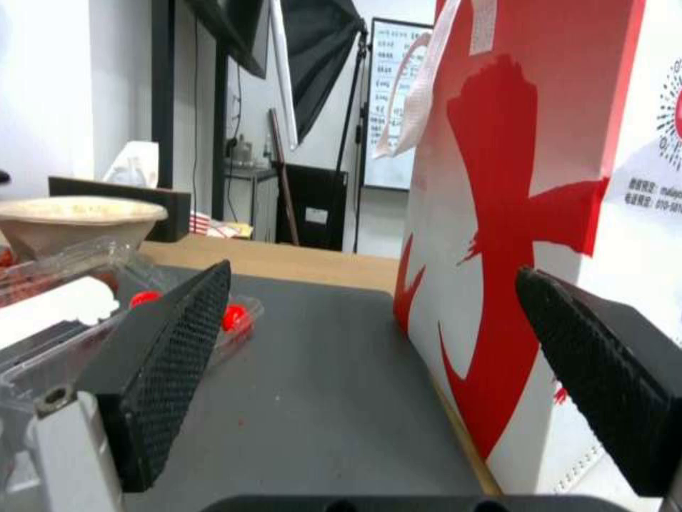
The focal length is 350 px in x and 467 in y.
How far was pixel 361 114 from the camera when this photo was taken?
8.047 feet

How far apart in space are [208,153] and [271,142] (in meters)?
1.32

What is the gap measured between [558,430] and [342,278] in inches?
17.90

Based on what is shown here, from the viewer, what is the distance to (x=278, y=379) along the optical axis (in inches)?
12.81

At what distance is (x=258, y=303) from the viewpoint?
0.40m

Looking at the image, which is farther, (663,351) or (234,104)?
(234,104)

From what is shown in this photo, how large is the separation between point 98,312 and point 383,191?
2.47m

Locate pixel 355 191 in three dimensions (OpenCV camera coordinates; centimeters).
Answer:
(11.7, -37.8, 270.8)

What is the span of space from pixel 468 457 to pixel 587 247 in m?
0.15

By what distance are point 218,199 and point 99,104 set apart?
2.157ft

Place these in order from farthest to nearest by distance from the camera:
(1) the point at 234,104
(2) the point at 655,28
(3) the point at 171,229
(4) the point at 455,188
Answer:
(1) the point at 234,104 > (3) the point at 171,229 > (4) the point at 455,188 > (2) the point at 655,28

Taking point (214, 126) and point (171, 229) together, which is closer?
point (171, 229)

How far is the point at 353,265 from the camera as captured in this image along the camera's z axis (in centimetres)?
71.5

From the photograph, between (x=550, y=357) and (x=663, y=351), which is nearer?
(x=663, y=351)

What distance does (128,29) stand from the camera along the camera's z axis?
84.5 cm

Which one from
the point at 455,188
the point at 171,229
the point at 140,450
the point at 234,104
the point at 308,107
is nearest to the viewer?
the point at 140,450

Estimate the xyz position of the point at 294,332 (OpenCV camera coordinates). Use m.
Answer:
(-0.055, 0.069, 0.414)

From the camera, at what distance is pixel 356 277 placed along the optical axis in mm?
643

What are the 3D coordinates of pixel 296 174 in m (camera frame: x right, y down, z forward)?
(-0.343, -0.474, 2.686)

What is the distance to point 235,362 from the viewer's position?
1.125 ft

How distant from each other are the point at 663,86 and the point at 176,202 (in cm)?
72.6

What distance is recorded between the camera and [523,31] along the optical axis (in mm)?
226

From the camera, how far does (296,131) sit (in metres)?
1.27
